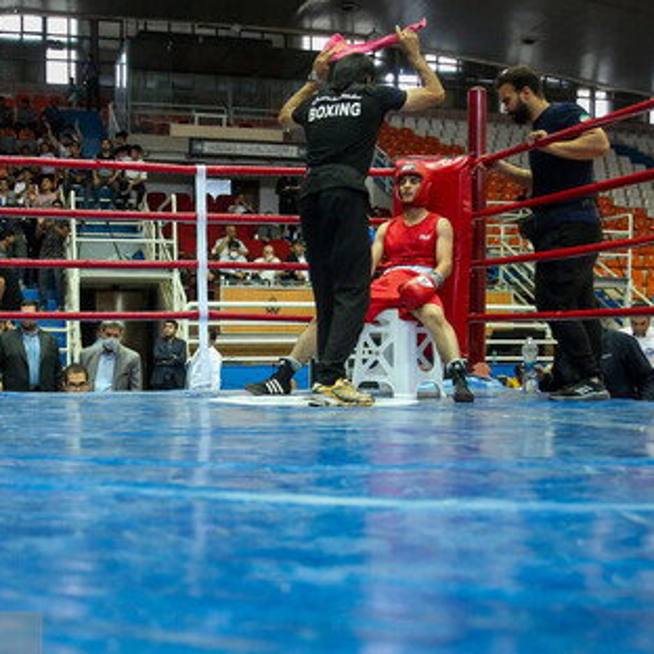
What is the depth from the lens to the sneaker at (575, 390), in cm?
309.0
